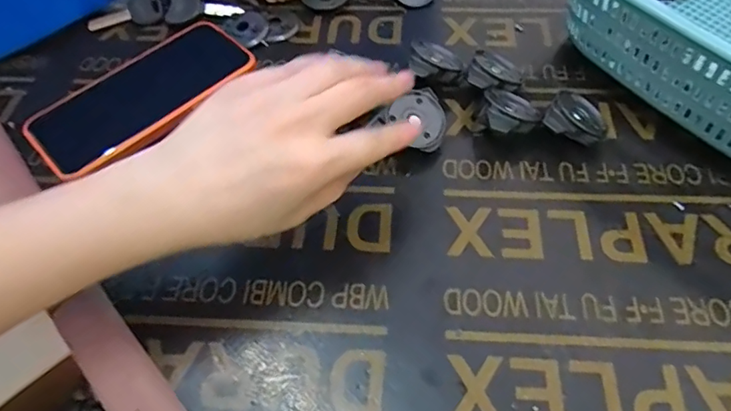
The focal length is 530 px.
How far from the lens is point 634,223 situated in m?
0.331

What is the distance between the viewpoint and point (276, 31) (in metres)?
0.448

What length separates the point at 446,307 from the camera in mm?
307

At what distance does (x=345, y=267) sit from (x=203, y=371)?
0.099m

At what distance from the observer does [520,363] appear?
28.8 cm

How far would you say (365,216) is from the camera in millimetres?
345

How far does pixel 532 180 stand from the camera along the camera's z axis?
1.169ft

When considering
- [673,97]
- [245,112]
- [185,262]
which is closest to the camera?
[245,112]

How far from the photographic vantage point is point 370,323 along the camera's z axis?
0.305m

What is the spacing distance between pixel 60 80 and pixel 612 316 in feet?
1.441

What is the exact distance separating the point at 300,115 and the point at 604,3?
27.3 cm

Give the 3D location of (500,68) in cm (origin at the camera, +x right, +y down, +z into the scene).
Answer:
(10.1, -10.2, 39.0)

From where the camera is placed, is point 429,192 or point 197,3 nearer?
point 429,192

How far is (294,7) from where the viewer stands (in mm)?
470

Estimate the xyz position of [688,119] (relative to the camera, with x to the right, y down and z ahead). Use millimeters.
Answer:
(237, -63, 381)

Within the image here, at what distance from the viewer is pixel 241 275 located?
0.325 m

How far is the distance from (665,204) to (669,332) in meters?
0.089

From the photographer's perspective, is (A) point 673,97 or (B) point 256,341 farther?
(A) point 673,97

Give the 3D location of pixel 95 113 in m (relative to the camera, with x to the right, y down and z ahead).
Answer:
(-0.206, -0.070, 0.405)

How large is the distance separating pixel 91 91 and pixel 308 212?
23.5cm

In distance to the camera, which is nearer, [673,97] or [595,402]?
[595,402]

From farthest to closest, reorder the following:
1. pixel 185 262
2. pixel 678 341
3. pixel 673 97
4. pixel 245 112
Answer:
pixel 673 97 → pixel 185 262 → pixel 678 341 → pixel 245 112

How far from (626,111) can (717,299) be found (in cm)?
14.8
